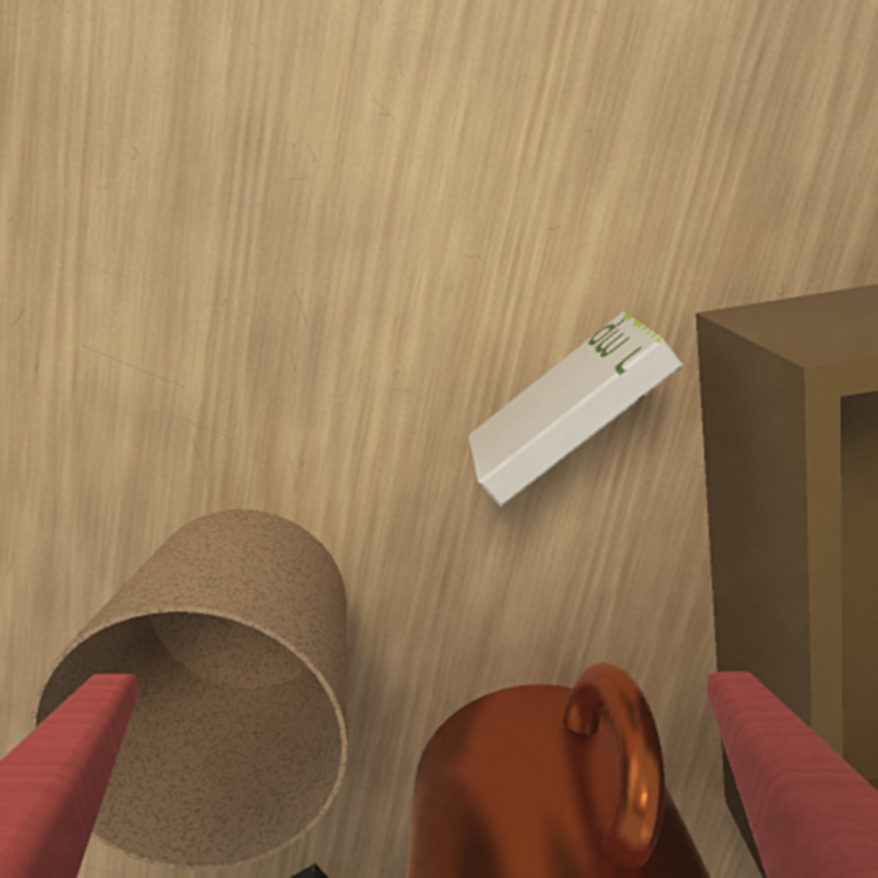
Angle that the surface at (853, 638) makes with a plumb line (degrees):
90
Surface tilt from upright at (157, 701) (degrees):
5
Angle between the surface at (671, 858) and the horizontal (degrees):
88
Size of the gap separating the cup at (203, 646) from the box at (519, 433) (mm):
49
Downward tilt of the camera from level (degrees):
72
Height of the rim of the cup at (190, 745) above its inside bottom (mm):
62
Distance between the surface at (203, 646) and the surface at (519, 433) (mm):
117
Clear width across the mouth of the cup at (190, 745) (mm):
66
